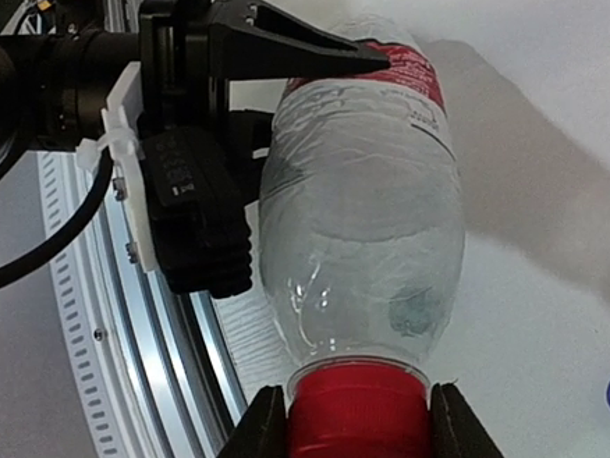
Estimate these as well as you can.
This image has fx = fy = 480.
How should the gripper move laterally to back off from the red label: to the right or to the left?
Left.
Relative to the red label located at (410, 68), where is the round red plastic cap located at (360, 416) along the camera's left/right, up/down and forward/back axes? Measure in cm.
Left 2.3 cm, down 8.9 cm and back 11.7 cm.
